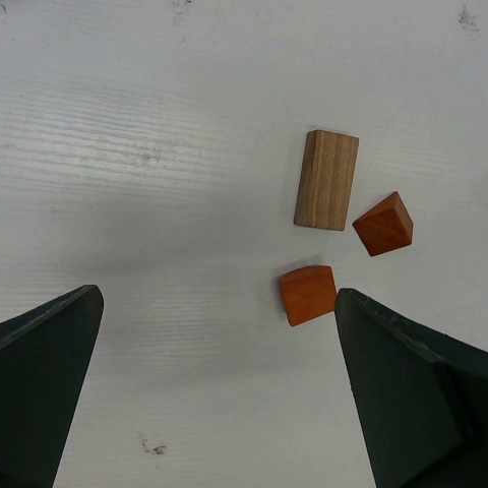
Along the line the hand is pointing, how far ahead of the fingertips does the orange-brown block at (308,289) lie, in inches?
The orange-brown block at (308,289) is 2.2 in ahead.
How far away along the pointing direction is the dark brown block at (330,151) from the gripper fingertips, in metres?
0.118 m from the fingertips.
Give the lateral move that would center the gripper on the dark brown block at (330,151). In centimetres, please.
6.5 cm right, approximately.
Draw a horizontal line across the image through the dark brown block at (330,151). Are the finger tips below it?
Yes.
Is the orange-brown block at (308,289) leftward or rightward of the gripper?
Hmm, right.
